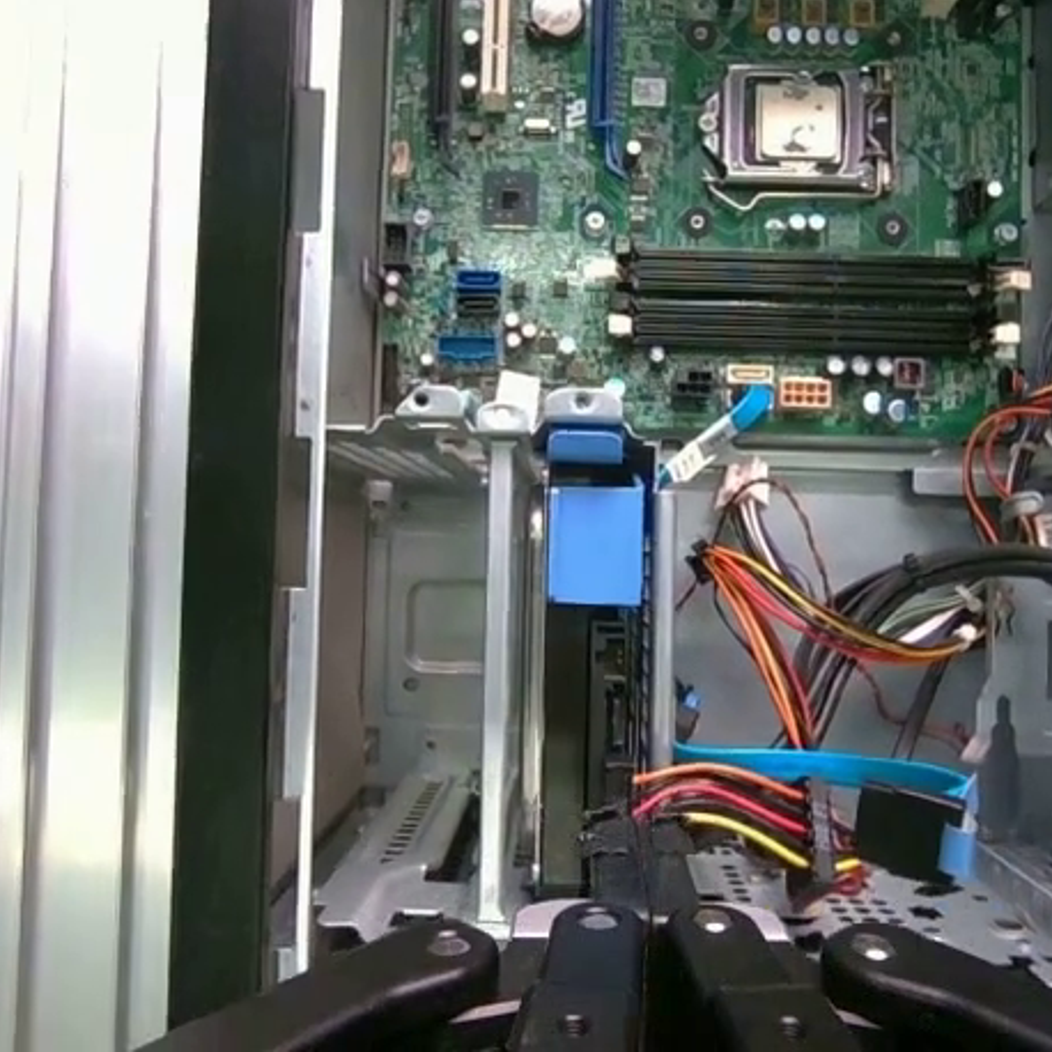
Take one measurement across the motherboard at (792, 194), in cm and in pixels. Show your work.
True size ≈ 24.7 cm
Edge pixels: (387, 194), (1020, 194)
Size in pixels = 1020 − 387 = 633 px
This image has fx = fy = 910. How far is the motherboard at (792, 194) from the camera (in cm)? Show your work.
Depth = focal length × true size / size in pixels = 910 × 24.7 / 633 = 35.5 cm
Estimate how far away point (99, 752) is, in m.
0.36
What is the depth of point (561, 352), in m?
0.35
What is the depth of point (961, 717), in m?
0.35
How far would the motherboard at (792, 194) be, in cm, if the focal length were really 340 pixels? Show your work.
Depth = focal length × true size / size in pixels = 340 × 24.7 / 633 = 13.3 cm
